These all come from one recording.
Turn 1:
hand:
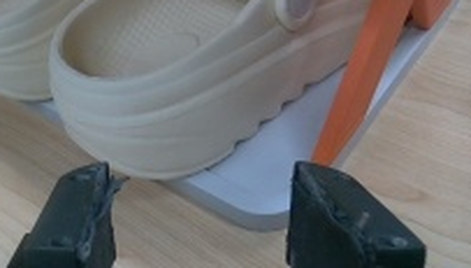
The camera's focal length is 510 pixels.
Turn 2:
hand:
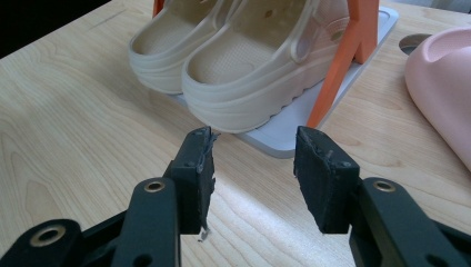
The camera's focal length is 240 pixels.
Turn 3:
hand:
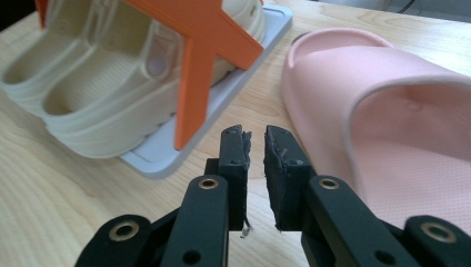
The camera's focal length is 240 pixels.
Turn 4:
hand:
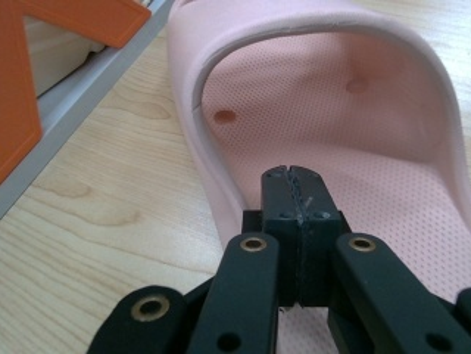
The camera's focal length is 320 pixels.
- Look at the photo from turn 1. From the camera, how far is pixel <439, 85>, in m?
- ~0.263 m
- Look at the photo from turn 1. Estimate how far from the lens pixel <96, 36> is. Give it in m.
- ~0.227 m
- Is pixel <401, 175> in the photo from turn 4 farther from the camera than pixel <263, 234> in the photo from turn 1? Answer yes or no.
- no
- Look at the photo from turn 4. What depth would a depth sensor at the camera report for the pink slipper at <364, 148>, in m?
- ~0.149 m
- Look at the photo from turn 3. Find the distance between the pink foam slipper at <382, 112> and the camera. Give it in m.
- ~0.183 m
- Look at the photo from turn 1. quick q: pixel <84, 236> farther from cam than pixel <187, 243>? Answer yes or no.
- no
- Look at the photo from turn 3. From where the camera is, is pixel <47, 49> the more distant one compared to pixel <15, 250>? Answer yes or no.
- yes
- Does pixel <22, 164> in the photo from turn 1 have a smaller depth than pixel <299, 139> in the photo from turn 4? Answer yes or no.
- no
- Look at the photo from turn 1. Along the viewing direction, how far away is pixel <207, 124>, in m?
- ~0.204 m
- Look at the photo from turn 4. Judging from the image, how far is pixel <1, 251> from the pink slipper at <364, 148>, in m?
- ~0.184 m
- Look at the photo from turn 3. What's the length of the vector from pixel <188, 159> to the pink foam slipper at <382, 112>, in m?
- ~0.162 m
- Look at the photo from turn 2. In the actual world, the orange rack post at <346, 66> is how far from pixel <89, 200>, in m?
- ~0.253 m
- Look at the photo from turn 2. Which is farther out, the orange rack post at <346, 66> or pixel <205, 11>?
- pixel <205, 11>
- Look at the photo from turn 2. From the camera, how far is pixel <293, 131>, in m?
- ~0.216 m
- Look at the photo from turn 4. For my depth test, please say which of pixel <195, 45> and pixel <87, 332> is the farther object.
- pixel <87, 332>
